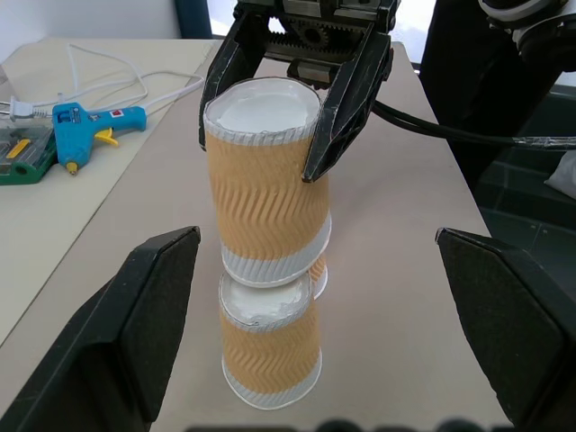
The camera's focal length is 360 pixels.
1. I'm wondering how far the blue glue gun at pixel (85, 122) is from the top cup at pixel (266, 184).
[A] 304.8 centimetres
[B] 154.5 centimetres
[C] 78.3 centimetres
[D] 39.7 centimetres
[D] 39.7 centimetres
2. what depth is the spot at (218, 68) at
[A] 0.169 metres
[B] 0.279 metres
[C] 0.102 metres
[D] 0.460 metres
[A] 0.169 metres
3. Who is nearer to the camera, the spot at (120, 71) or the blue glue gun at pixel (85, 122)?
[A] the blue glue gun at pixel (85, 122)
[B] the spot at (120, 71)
[A] the blue glue gun at pixel (85, 122)
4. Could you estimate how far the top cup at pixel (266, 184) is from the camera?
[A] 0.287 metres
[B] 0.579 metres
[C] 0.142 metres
[C] 0.142 metres
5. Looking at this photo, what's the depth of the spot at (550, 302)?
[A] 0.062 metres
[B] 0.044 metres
[A] 0.062 metres
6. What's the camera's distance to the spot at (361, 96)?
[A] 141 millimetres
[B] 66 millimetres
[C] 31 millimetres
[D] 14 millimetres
[A] 141 millimetres
